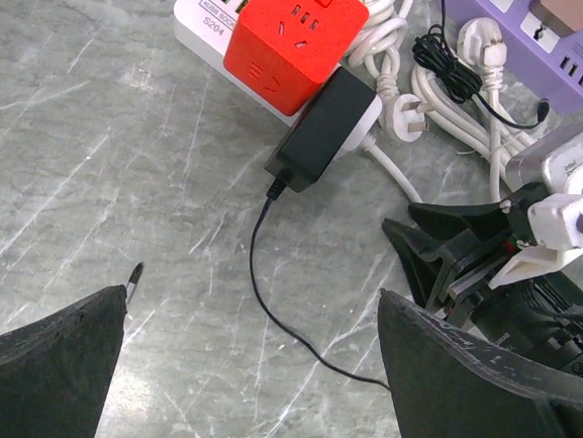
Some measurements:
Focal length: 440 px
Viewing this image upside down (turned, not mirrored), which side of the purple power strip seen at (567,68) is the red cube adapter on, left or right?
Options: left | right
Answer: right
If the gripper must avoid moving toward the purple power strip seen at (567,68), should it shift right or left in the camera image?
Options: right | left
Answer: left
Scanning upward from the bottom edge of the image, which of the black adapter plug or the purple power strip seen at (567,68) do you hit last?
Options: the purple power strip | the black adapter plug
Answer: the purple power strip
If objects were handed over in order from the top of the image to the bottom, which of the white power strip seen at (207,35) or the black adapter plug would be handed over first?
Options: the black adapter plug | the white power strip
Answer: the white power strip
Reading across the image the way English is read, which one comes later, the black adapter plug or the white power strip seen at (207,35)?
Options: the white power strip | the black adapter plug
Answer: the black adapter plug
